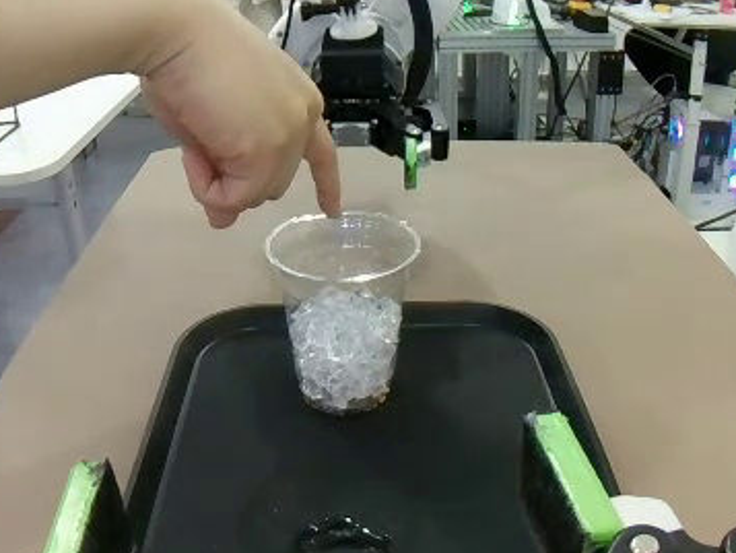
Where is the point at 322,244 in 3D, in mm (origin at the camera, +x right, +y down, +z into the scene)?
(-28, -20, 460)

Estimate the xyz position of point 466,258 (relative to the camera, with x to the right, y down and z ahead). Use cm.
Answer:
(8.7, -1.5, 64.8)

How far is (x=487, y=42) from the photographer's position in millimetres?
2185

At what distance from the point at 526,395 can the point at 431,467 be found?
0.092 m

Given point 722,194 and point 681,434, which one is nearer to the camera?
point 681,434

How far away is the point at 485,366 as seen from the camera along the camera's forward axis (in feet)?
1.676

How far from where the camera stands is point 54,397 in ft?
1.571

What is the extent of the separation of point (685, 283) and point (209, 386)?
0.404m

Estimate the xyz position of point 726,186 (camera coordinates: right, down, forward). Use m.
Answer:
(1.407, -0.328, 2.680)

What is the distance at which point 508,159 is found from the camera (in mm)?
854

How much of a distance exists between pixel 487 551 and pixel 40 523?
0.806 ft

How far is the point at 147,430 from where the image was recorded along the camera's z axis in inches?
16.87

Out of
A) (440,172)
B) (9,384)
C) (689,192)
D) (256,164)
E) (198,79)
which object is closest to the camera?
(198,79)

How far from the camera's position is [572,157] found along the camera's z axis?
0.862 metres

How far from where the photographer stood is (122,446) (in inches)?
17.30

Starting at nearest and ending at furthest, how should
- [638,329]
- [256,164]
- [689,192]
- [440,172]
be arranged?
1. [256,164]
2. [638,329]
3. [440,172]
4. [689,192]

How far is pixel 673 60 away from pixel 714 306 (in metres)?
2.342

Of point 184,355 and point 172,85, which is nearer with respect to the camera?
point 172,85

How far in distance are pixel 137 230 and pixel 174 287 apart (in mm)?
132

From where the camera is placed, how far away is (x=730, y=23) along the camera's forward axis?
2156mm

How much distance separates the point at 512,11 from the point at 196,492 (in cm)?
216.5

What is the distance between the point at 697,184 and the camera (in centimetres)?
266.7
